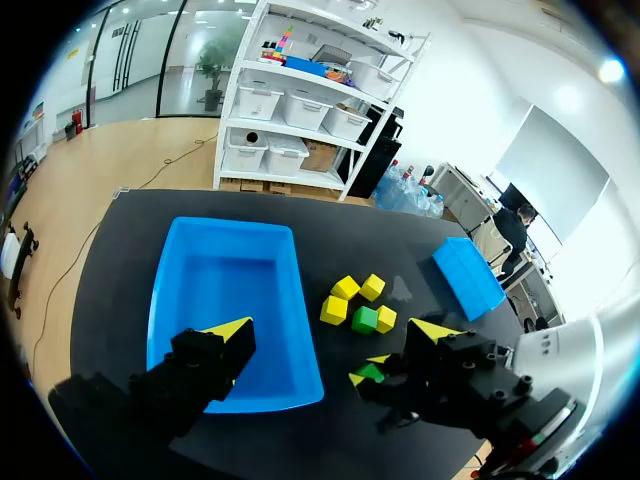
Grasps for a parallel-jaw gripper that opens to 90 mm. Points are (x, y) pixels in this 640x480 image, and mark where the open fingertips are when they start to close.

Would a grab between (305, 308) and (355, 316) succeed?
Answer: No

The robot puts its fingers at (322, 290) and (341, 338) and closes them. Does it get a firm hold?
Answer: Yes

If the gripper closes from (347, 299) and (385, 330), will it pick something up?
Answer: No

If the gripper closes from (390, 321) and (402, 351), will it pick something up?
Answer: No

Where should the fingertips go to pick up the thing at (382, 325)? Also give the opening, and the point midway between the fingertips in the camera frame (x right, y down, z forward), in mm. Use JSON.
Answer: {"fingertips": [[350, 306], [389, 335]], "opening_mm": 84, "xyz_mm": [66, 124, 321]}

